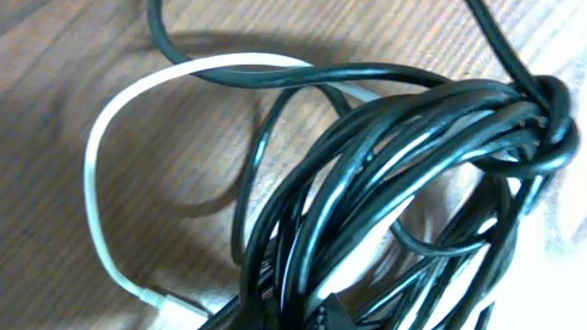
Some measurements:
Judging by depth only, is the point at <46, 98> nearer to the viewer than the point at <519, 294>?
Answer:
yes
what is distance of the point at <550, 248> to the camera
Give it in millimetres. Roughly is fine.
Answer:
188mm
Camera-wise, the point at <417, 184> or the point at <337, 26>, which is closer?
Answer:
the point at <417, 184>
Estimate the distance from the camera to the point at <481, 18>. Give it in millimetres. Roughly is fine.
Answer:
182mm
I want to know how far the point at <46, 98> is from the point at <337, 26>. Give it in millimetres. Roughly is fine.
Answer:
115mm
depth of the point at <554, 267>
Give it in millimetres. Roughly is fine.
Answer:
188mm
